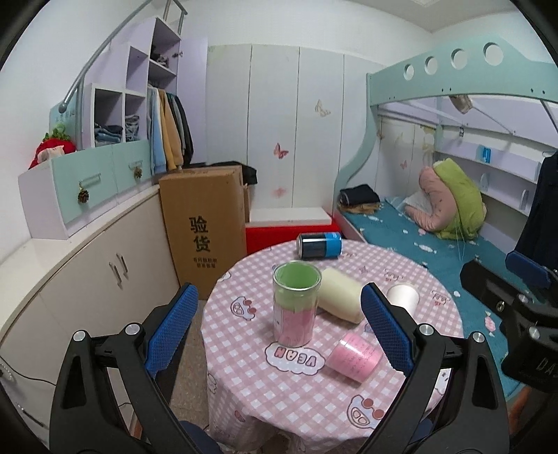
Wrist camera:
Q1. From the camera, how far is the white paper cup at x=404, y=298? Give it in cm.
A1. 32.3 cm

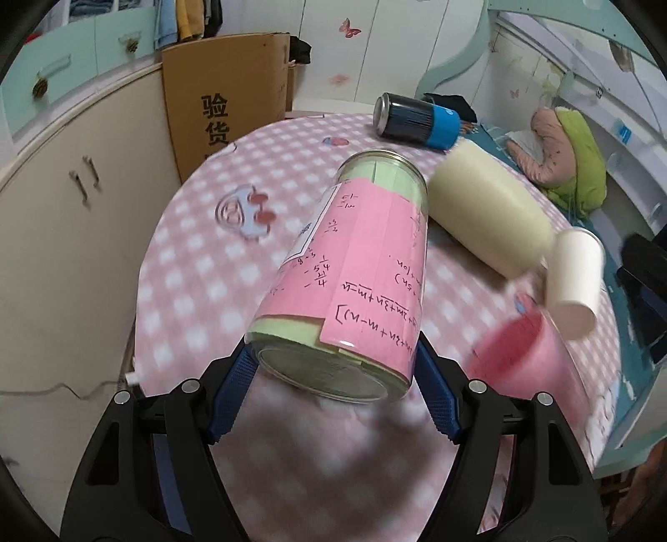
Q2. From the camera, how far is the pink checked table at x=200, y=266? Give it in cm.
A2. 15.8 cm

